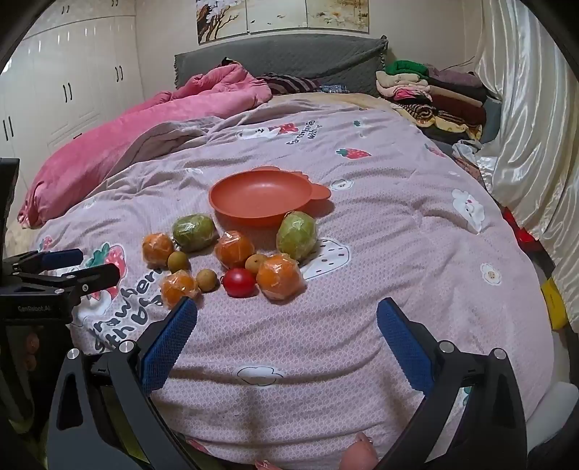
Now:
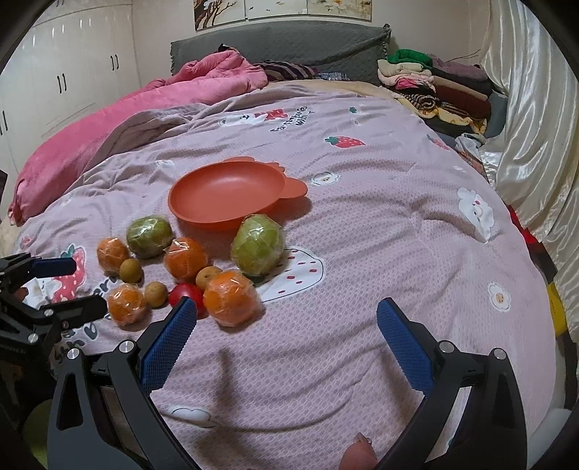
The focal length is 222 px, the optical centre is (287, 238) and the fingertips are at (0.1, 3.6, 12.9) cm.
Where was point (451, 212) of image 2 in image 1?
[446, 209]
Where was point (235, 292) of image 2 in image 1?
[287, 268]
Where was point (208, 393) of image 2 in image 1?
[267, 353]
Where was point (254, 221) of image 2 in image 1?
[295, 215]
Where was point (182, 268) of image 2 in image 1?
[235, 255]
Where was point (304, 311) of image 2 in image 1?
[339, 283]
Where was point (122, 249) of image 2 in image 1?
[169, 243]
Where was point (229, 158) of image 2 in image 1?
[257, 168]
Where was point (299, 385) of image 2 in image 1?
[343, 336]
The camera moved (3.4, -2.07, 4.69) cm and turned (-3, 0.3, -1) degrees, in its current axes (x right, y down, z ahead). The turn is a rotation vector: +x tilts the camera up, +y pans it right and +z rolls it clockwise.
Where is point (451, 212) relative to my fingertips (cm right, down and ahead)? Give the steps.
In image 1: (446, 209)
Lens distortion: too large to triangulate
Depth by eye ≈ 21.5 cm
Right of the camera ≈ 19.9 cm
Down from the camera ≈ -3.2 cm
Offset = (right, down, depth) - fingertips = (19.9, -3.2, 21.5) - (0.1, 3.6, 12.9) = (19.8, -6.8, 8.6) cm
Is that point where the fingertips would close? no
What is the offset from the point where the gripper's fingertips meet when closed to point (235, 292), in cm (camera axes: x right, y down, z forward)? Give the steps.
In image 1: (287, 268)
Lens distortion: small
Without the rotation = (287, 268) rotated by (3, -0.3, 1) degrees = (285, 256)
Shift in x = 285 - 235 = 50 px
Pixels from centre = 285 - 287 = -2 px
Depth = (focal length × move right - pixels from centre × move ahead) / shift = (222 × 3.4 - (-2) × 4.69) / 50 = (754.8 - (-9.38)) / 50 = 764.18 / 50 = 15.3 cm
Right of the camera ≈ -3.7 cm
Down from the camera ≈ 3.9 cm
Offset = (right, down, depth) - fingertips = (-3.7, 3.9, 15.3) - (0.1, 3.6, 12.9) = (-3.8, 0.3, 2.4) cm
Is that point where the fingertips would close? no
